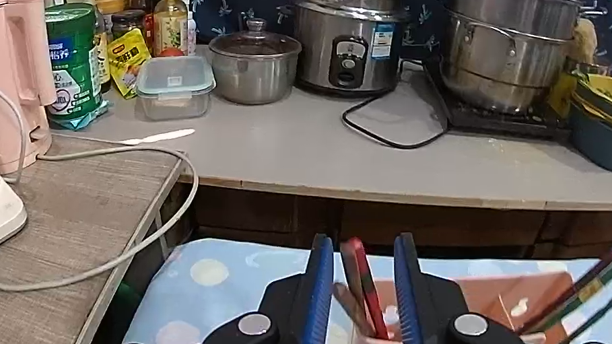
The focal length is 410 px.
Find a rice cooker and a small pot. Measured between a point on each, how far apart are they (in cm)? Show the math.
Rice cooker: at (352, 15), depth: about 78.9 cm
Small pot: at (254, 63), depth: about 76.0 cm
Gap across the image: about 21.0 cm
Depth gap = 78.9 - 76.0 = 2.9 cm
Straight-line distance = sqrt(gap across the image^2 + depth gap^2) = sqrt(21.0^2 + 2.9^2) = 21.2 cm
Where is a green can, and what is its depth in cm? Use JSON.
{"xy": [71, 23], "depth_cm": 53.9}
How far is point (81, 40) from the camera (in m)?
0.568
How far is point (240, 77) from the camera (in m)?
0.771
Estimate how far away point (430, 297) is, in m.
0.091
